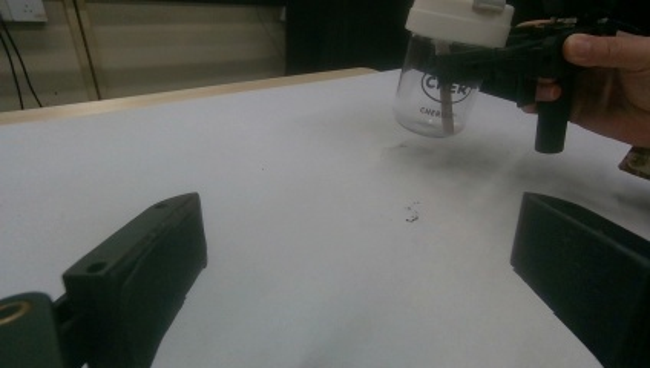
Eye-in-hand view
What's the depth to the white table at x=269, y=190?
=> 262 mm
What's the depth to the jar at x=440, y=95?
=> 282 mm
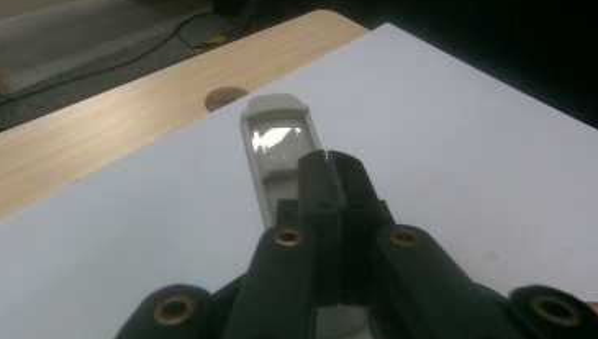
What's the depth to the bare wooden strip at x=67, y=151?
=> 285 mm
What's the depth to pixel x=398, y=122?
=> 336 mm
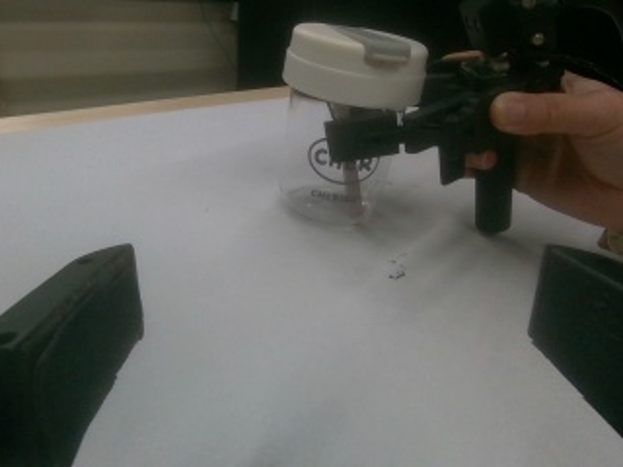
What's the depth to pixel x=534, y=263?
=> 287 mm
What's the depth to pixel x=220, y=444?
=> 150 mm
